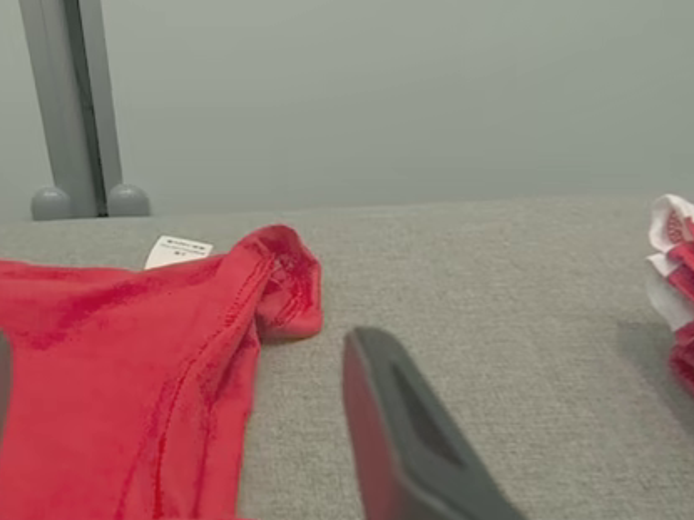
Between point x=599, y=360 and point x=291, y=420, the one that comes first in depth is point x=291, y=420.
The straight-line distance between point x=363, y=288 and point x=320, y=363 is 6.5 centimeters.
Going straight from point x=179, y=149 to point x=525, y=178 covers 31.6 centimeters.
